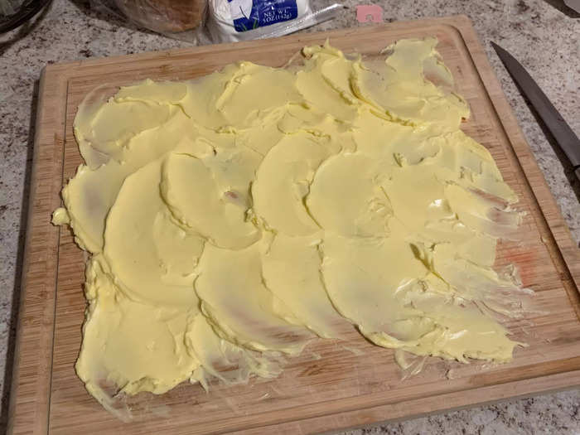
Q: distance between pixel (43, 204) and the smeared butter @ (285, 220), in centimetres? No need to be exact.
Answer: 21
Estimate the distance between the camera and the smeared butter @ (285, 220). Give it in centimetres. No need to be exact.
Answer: 63
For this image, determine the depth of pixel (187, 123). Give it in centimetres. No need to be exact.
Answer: 69
